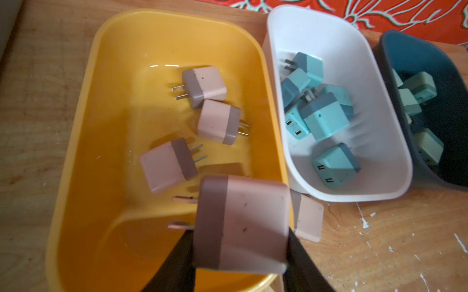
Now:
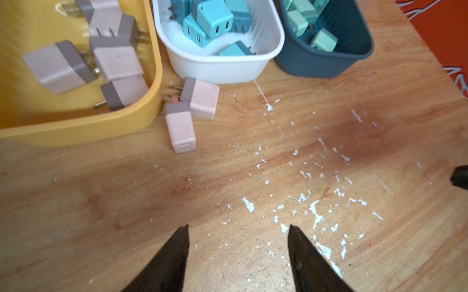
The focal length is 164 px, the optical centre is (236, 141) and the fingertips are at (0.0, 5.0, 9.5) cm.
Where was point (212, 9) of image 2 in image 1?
[330, 117]
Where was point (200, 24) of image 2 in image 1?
[309, 125]
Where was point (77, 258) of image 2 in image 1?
out of view
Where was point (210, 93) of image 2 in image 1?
[315, 216]
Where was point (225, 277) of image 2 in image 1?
out of view
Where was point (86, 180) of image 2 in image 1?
out of view
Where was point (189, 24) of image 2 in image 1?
[293, 119]
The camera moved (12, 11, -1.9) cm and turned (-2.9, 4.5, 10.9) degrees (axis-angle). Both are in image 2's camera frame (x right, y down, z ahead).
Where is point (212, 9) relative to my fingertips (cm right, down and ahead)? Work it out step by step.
In image 1: (330, 117)
Lens distortion: small
Corrected for the turn = (330, 117) rotated by (2.9, -4.5, -10.9) degrees = (308, 94)
Parallax in x = 308 - 212 = 96 px
Pixels from centre = 308 - 236 = 72 px
Depth = (focal length * move right - pixels from centre * move ahead) / parallax = (164 * 12 - 72 * (-1.9)) / 96 = (1968 - (-136.8)) / 96 = 2104.8 / 96 = 21.9 cm
Right of the camera ~ -3.2 cm
Down from the camera ~ -16.4 cm
From the fingertips = (right, down, depth) - fingertips = (-3.2, -16.4, 21.9) - (0.0, 5.0, 9.5) = (-3.2, -21.4, 12.4) cm
Is that point where the fingertips would close? no
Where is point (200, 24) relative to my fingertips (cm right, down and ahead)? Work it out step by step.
In image 1: (309, 125)
Lens distortion: small
Corrected for the turn = (309, 125) rotated by (2.9, -4.5, -10.9) degrees = (290, 105)
Parallax in x = 290 - 200 = 90 px
Pixels from centre = 290 - 236 = 54 px
Depth = (focal length * move right - pixels from centre * move ahead) / parallax = (164 * 12 - 54 * (-1.9)) / 90 = (1968 - (-102.6)) / 90 = 2070.6 / 90 = 23.0 cm
Right of the camera ~ -5.0 cm
Down from the camera ~ -15.4 cm
From the fingertips = (right, down, depth) - fingertips = (-5.0, -15.4, 23.0) - (0.0, 5.0, 9.5) = (-5.0, -20.4, 13.5) cm
Is that point where the fingertips would close? no
